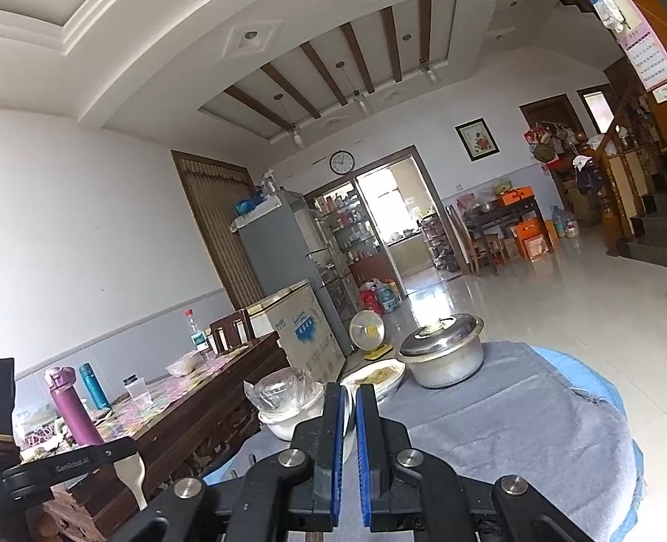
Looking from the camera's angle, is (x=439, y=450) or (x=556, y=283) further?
(x=556, y=283)

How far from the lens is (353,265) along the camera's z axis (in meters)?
4.94

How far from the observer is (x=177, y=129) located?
2.76 m

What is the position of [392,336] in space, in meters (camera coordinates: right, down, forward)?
(0.605, 0.672, 3.383)

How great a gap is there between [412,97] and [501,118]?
1.37 meters

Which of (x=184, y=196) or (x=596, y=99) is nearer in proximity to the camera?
(x=184, y=196)

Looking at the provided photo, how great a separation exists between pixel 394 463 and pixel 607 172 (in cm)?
336.2

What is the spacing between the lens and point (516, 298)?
8.920ft

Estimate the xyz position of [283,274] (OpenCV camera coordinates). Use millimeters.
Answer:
(-505, 36, 3378)

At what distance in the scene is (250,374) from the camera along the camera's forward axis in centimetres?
105.1

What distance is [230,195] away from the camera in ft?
12.05

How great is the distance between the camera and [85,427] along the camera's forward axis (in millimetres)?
524

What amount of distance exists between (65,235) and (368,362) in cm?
257.1

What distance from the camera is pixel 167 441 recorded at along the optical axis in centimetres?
63.2

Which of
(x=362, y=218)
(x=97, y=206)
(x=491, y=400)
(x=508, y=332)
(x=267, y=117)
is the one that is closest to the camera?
(x=491, y=400)

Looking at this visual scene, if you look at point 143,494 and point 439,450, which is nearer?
point 143,494

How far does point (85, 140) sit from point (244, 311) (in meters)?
1.81

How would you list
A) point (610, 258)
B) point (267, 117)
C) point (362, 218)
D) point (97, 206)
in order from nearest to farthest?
point (97, 206) < point (610, 258) < point (267, 117) < point (362, 218)

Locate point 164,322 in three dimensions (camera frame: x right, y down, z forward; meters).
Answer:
(-1.149, 0.324, 2.055)

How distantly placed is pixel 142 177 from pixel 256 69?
136.1 cm

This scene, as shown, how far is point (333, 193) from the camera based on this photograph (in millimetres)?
5069

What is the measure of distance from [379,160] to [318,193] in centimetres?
103.5

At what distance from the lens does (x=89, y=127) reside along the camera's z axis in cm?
188.3
